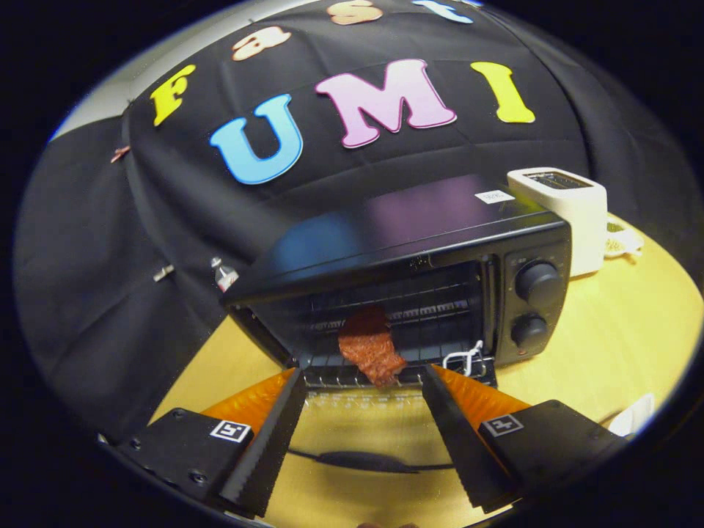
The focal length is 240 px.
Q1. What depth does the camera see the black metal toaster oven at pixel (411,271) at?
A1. Approximately 15.1 centimetres.

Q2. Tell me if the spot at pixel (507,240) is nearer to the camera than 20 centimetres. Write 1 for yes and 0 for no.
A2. 1

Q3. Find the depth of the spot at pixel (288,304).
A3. Approximately 31.1 centimetres.

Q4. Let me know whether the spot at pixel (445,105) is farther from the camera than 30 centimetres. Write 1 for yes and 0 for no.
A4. 1

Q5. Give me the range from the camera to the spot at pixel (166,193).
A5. Approximately 70.8 centimetres.

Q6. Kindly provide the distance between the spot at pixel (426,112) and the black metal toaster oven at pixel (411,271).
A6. Approximately 65.2 centimetres.

